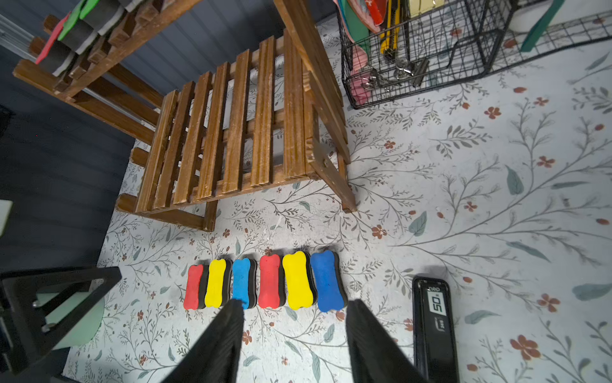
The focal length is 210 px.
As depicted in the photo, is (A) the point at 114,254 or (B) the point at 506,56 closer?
(B) the point at 506,56

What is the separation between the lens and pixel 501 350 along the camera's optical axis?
8.45 inches

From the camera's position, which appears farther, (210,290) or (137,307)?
(137,307)

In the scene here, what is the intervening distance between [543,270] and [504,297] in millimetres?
46

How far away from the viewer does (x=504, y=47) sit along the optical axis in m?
0.307

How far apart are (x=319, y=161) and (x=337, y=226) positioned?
160 mm

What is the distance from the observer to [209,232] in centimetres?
44.6

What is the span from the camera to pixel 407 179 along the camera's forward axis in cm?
30.7

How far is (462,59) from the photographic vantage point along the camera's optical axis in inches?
12.87

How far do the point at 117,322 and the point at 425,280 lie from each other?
623 millimetres

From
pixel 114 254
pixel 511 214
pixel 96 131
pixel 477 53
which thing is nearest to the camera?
pixel 511 214

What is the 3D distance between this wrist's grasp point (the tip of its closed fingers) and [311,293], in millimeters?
217

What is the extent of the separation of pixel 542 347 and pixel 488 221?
116 mm

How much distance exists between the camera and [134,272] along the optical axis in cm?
51.0

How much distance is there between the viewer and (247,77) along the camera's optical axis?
0.988ft

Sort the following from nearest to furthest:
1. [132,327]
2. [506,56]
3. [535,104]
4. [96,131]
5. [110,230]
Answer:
1. [535,104]
2. [506,56]
3. [132,327]
4. [110,230]
5. [96,131]

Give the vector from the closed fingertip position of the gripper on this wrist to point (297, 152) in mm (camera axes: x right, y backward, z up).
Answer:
(1, -123, 84)

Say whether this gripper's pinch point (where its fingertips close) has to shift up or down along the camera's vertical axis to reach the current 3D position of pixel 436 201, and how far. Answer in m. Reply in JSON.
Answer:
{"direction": "up", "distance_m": 0.034}

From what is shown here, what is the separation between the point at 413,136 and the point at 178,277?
0.504 m

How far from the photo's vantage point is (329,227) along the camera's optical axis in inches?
13.19

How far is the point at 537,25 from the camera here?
23.2cm

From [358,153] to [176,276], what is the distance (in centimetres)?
42.9

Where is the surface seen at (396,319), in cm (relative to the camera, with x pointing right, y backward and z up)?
(12.1, -26.0, -14.9)

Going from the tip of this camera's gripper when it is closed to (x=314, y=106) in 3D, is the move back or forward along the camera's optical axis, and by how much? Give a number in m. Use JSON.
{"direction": "forward", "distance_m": 0.141}

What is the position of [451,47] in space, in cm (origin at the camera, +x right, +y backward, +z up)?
(24.4, -33.5, 20.5)

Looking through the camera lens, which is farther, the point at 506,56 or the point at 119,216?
the point at 119,216

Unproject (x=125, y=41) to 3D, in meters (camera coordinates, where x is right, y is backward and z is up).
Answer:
(-0.166, -0.208, 0.132)
